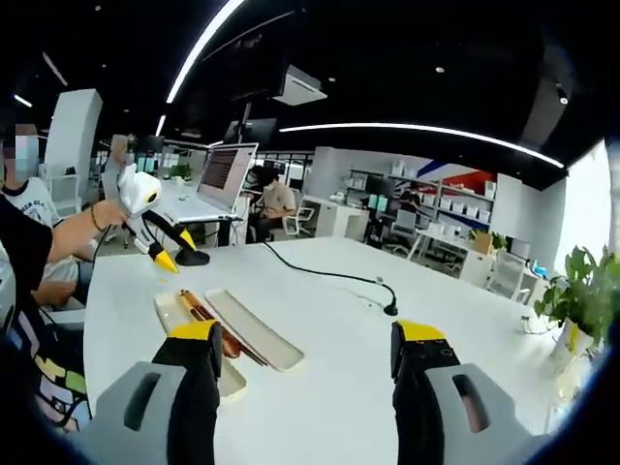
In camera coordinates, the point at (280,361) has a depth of 25.8cm.
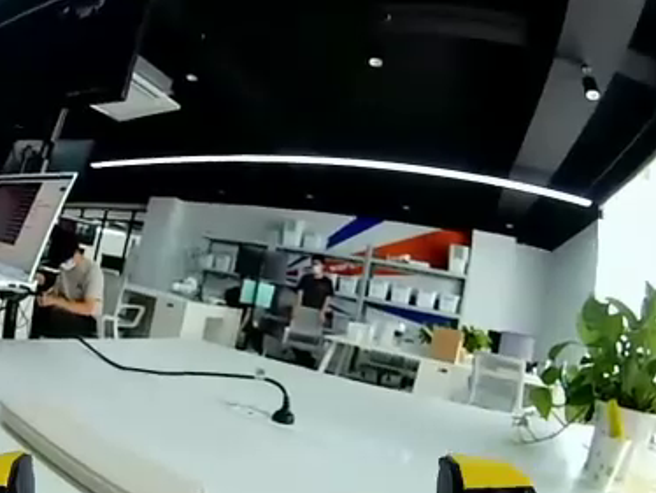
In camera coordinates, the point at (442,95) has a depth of 296.2cm.
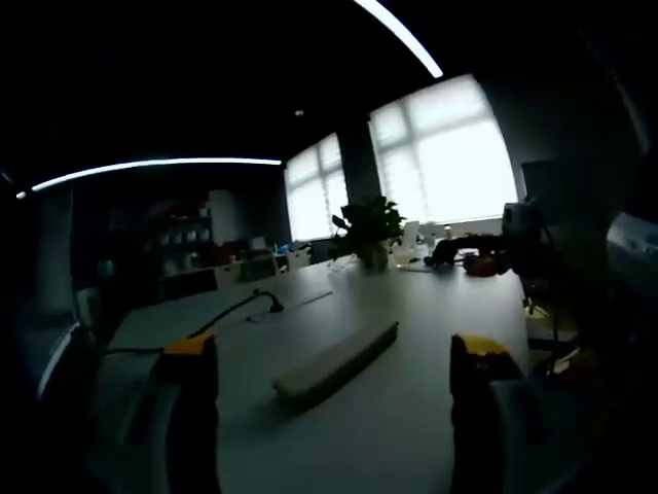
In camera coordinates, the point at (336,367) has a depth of 23.8cm.
